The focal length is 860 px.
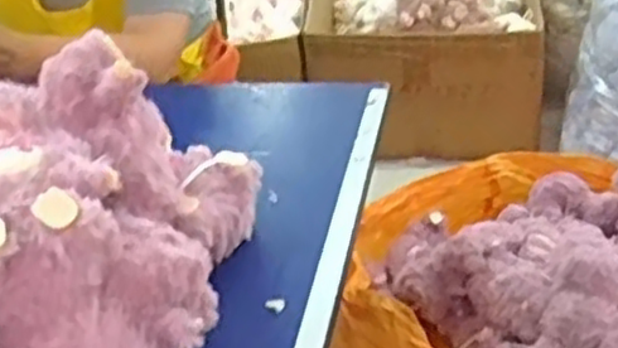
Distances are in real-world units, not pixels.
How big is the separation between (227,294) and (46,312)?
0.545 feet

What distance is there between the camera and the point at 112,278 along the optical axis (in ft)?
1.771

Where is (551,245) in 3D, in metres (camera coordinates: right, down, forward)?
(0.349, 0.103, 1.208)

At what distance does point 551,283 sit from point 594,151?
0.487 m

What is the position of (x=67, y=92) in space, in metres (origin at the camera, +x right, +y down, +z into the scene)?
(-0.166, -0.057, 0.611)

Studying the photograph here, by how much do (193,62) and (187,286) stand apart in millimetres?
703

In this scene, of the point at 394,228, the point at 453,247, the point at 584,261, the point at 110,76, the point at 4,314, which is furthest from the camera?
the point at 394,228

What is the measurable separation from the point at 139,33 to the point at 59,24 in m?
0.118

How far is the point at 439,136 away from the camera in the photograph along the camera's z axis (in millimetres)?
1694

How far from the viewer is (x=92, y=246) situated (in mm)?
513

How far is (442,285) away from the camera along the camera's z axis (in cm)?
126.6

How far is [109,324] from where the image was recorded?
53.6 cm

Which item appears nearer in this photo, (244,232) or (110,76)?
(110,76)

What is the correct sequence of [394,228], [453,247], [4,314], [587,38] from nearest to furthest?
[4,314]
[453,247]
[394,228]
[587,38]

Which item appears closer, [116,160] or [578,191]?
[116,160]

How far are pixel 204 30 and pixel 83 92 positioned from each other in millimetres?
664

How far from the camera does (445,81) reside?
1.635m

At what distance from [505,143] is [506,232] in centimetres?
48.1

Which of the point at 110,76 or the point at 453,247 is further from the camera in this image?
the point at 453,247

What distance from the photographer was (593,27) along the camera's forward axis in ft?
4.955

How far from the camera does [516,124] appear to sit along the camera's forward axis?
5.593 feet

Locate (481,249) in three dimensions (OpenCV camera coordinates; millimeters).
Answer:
(250, 109, 1228)

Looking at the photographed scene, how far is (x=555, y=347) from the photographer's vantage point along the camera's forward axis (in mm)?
1057
